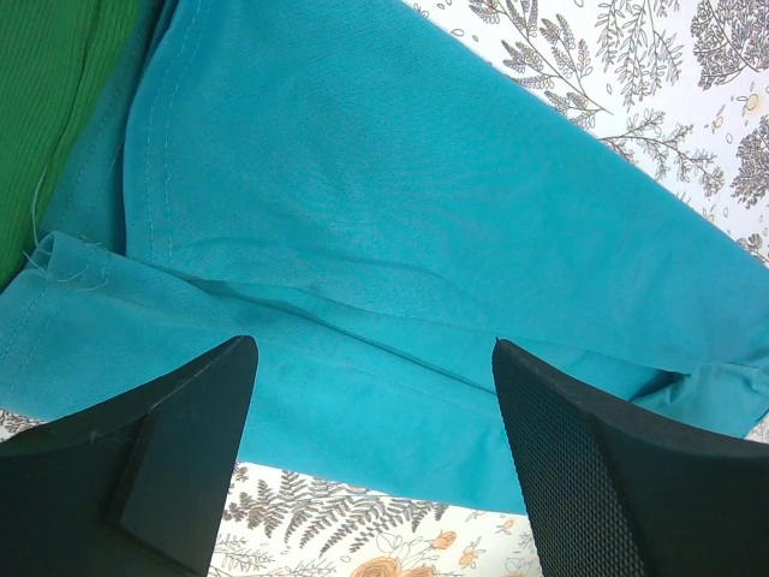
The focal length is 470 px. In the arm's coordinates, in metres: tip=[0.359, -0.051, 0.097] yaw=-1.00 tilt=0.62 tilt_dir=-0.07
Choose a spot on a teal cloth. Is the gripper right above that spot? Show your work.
Teal cloth: at (349, 197)
Spot straight below the gripper: (310, 276)
Error right in the image ≈ 0.020 m
Error up in the image ≈ 0.033 m
Image right, in the arm's axes = (cos(yaw), sin(yaw)) = (cos(-1.00), sin(-1.00)) = (0.540, -0.841)
Image up, in the arm's axes = (-sin(yaw), cos(yaw)) = (0.841, 0.540)
Move = error right × image right + error up × image up = 0.020 × (0.540, -0.841) + 0.033 × (0.841, 0.540) = (0.039, 0.001) m
Goal = tip + move = (0.359, -0.051) + (0.039, 0.001) = (0.398, -0.050) m
Distance to move = √(0.039² + 0.001²) = 0.039 m
Lined up (within 0.02 m)? 0.039 ≥ 0.02, so no
